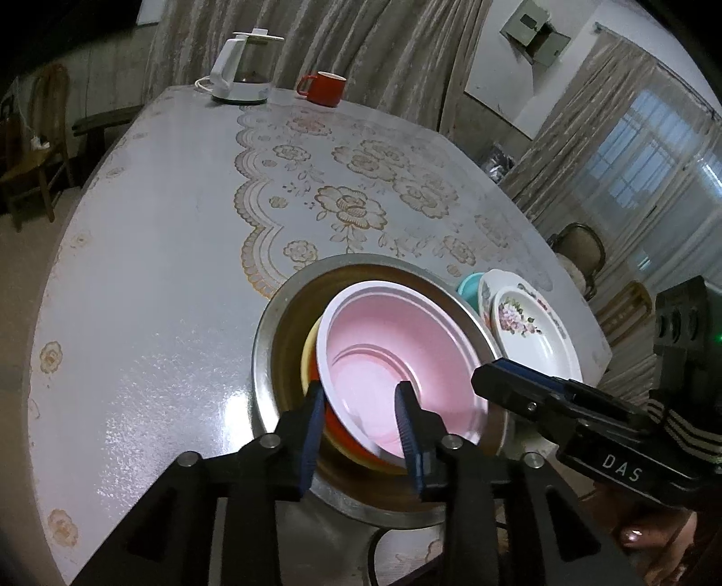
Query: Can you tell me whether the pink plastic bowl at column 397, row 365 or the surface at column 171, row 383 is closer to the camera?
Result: surface at column 171, row 383
